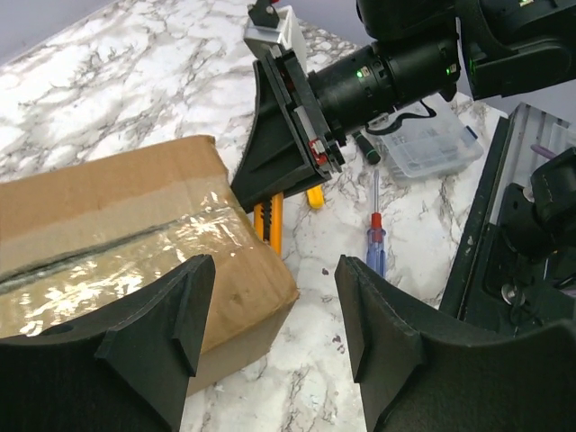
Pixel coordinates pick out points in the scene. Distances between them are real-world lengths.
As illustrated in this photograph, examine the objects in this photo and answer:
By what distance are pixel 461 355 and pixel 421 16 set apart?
9.58 inches

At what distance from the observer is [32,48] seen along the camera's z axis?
1.813ft

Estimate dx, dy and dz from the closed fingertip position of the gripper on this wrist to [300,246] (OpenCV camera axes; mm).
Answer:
(18, 13, 290)

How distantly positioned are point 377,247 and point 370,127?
0.618 ft

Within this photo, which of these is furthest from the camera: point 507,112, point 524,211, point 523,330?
point 507,112

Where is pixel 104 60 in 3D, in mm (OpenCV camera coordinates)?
(-298, -256, 559)

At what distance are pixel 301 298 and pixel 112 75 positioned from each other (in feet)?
1.483

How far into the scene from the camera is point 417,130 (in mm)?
516

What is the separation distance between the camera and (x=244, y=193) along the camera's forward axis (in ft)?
0.938

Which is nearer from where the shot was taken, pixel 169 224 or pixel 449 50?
pixel 169 224

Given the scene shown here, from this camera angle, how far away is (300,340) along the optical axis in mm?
382

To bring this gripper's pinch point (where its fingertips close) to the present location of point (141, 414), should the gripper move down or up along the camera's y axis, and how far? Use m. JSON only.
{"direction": "down", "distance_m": 0.026}

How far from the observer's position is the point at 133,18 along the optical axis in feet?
2.047

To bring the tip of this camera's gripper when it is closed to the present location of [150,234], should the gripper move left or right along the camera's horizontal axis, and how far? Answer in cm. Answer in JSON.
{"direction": "left", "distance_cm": 6.8}

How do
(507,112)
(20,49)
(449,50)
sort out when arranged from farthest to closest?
(507,112) → (20,49) → (449,50)

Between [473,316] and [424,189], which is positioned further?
[424,189]

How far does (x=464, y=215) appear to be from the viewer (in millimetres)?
500

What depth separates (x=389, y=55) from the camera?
0.820 feet

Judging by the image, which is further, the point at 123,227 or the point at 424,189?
the point at 424,189

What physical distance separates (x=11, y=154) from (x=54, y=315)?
15.81 inches

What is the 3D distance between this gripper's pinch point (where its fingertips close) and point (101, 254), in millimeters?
94

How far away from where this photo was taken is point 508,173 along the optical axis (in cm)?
55.7

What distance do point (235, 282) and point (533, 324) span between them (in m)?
0.414

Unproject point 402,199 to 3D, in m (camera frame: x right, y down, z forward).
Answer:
(0.158, -0.030, 0.499)

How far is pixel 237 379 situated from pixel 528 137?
61.3 cm

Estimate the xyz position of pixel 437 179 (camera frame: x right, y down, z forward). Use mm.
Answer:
(221, -61, 528)

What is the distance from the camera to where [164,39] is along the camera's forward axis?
23.88 inches
